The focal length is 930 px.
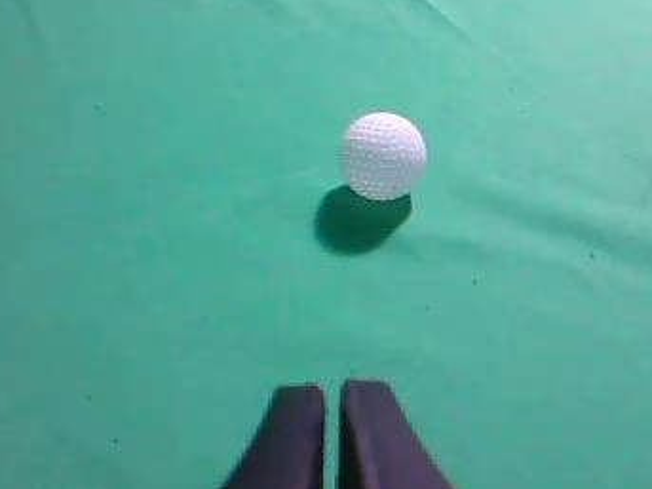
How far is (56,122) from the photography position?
1.633 ft

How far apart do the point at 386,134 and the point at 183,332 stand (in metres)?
0.123

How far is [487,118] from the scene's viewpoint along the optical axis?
1.574 ft

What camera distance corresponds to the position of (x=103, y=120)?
1.631 feet

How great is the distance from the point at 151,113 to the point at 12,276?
0.129 m

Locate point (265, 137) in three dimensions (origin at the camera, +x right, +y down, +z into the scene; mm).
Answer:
(-31, -55, 479)

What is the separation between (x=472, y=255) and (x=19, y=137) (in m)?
0.246

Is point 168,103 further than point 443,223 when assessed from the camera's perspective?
Yes

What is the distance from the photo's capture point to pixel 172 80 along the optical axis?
0.522 m

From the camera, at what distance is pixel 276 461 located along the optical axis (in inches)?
3.74

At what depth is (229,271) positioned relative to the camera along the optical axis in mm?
408

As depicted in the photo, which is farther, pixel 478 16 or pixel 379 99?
pixel 478 16

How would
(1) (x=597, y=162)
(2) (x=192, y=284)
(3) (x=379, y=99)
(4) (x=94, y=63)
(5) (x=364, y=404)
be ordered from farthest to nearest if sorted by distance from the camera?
1. (4) (x=94, y=63)
2. (3) (x=379, y=99)
3. (1) (x=597, y=162)
4. (2) (x=192, y=284)
5. (5) (x=364, y=404)

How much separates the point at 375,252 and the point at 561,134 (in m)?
0.126

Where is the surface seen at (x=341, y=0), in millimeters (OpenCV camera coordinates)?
(10, -152, 580)

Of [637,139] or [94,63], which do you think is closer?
[637,139]

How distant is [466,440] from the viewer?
13.38 inches

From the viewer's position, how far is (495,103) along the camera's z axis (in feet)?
1.611

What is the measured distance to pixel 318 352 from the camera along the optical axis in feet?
1.219

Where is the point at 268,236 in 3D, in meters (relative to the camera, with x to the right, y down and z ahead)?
(-0.026, -0.004, 0.423)

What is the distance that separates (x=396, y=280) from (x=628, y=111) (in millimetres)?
171

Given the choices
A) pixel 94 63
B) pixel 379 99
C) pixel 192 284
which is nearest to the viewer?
pixel 192 284

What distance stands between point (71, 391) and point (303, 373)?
0.295 ft
